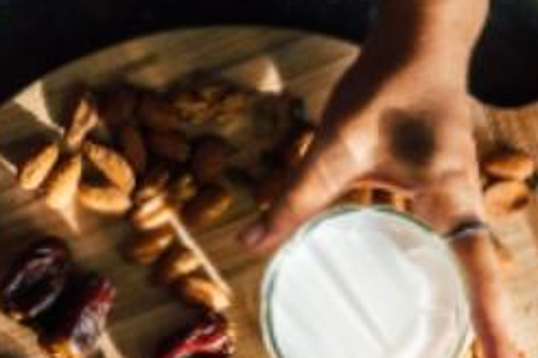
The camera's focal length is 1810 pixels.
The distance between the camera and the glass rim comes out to 0.698 m.
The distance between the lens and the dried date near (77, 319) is 0.721 m.
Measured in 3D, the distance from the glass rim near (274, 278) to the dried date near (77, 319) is 0.083 m.
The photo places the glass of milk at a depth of 0.694 m.
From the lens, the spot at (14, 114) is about 0.740 m away.
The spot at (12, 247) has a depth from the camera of 0.740 m.
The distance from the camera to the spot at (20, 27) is 0.776 m.
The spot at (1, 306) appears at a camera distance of 0.734 m.
